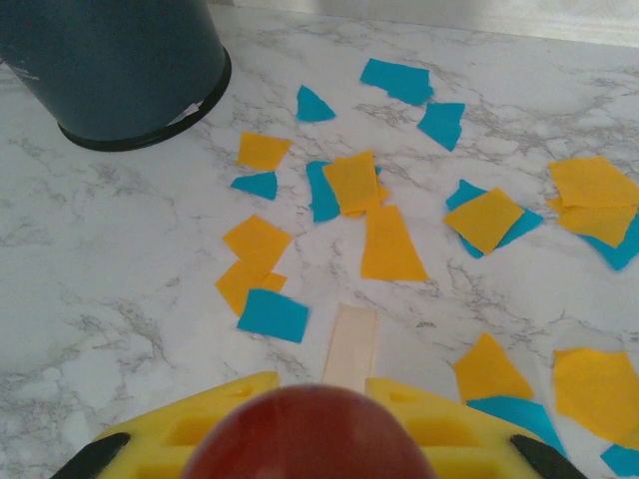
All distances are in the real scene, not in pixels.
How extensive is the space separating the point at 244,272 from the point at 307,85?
0.837 feet

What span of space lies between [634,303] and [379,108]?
299 mm

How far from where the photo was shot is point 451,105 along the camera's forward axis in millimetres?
429

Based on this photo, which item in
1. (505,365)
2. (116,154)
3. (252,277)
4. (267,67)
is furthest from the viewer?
(267,67)

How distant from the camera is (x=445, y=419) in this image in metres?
0.07

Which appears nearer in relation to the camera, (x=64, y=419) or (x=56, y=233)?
(x=64, y=419)

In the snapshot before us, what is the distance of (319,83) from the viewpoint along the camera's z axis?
1.555 feet

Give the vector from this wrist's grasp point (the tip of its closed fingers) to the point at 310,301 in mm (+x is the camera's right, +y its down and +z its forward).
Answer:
(-8, 14, 240)

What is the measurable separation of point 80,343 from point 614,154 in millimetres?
519

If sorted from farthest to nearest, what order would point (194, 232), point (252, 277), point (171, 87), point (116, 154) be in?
point (116, 154) → point (171, 87) → point (194, 232) → point (252, 277)

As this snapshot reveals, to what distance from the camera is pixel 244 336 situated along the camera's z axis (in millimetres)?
325

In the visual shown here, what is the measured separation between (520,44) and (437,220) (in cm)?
27.7

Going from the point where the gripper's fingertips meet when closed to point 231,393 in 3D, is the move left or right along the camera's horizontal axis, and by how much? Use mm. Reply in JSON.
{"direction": "left", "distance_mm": 19}

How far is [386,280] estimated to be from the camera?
33.4 cm

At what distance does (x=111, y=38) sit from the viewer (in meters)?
0.36

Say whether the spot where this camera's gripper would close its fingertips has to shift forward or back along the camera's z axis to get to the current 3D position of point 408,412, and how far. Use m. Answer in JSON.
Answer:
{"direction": "back", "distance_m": 0.021}

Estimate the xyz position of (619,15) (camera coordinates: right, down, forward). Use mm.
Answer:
(324, -245, 421)

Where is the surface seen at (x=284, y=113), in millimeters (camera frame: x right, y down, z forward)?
(-41, -150, 455)

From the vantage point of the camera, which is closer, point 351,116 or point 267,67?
point 351,116

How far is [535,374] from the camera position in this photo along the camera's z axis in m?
0.28

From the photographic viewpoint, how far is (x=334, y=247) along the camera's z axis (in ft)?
1.17

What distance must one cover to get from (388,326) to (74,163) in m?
0.40

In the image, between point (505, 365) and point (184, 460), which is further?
point (505, 365)

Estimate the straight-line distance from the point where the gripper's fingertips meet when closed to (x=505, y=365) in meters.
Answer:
0.24

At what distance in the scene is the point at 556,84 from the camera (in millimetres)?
426

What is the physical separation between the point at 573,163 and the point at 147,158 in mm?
444

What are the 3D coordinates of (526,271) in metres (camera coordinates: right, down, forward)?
(0.171, 0.024, 0.323)
